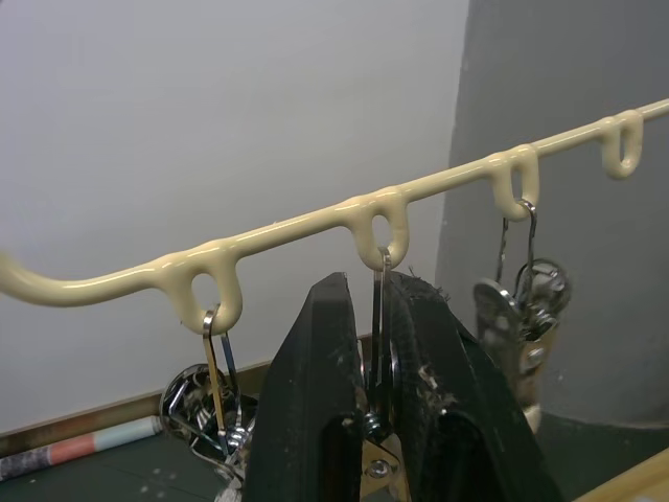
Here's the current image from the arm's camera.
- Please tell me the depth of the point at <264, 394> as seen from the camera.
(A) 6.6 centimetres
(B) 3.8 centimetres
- A
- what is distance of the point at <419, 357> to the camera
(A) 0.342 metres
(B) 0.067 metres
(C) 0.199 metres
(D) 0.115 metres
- B
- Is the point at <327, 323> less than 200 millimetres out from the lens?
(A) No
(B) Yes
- B
